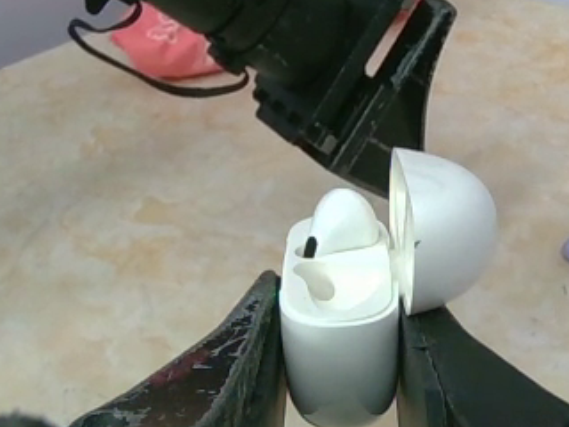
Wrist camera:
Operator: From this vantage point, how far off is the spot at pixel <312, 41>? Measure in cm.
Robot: Looks like 32.3 centimeters.
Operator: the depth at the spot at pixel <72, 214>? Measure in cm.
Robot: Somewhere near 51.5 centimeters.
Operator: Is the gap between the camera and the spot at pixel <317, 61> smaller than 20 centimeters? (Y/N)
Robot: N
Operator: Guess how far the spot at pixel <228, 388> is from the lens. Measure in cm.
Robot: The spot at pixel <228, 388> sits about 8.7 centimeters away.
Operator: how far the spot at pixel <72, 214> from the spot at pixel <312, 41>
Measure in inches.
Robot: About 10.4 inches, straight-line.
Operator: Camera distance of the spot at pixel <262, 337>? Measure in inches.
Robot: Maybe 4.3 inches.
